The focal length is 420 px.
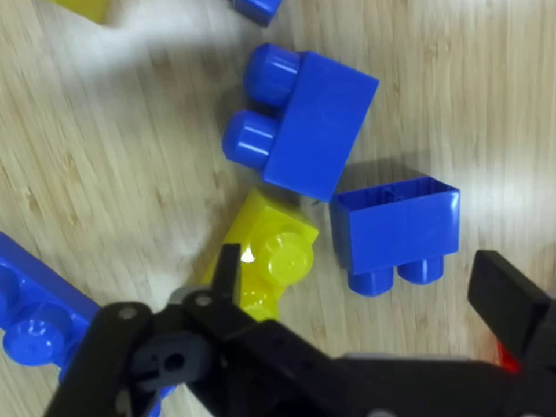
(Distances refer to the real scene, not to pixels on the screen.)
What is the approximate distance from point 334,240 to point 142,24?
149 mm

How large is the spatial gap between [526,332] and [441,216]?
10.2 centimetres

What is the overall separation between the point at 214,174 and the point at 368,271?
3.81 inches

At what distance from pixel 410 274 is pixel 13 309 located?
0.668 feet

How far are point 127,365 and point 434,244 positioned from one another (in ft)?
0.593

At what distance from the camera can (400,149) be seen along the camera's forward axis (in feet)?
0.799

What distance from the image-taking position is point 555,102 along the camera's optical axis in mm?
253

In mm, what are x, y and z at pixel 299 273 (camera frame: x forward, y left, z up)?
(194, -10, -30)

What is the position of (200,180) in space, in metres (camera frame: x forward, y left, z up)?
(0.227, 0.041, 0.015)

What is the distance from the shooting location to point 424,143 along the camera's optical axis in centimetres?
24.5

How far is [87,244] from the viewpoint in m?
0.226

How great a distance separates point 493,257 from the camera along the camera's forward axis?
0.484ft

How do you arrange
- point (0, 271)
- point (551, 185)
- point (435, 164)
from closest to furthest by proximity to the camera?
point (0, 271)
point (435, 164)
point (551, 185)

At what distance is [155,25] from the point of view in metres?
0.198

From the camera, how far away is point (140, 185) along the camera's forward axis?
0.725 ft

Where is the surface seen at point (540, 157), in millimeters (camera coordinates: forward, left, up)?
(263, -164, 32)

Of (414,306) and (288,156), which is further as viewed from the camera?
(414,306)

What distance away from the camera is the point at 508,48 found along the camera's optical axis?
23.6cm

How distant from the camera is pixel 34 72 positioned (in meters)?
0.195

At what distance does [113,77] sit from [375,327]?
0.707 feet

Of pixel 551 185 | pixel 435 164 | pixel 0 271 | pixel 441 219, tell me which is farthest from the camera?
pixel 551 185

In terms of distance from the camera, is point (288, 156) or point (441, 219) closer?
point (288, 156)
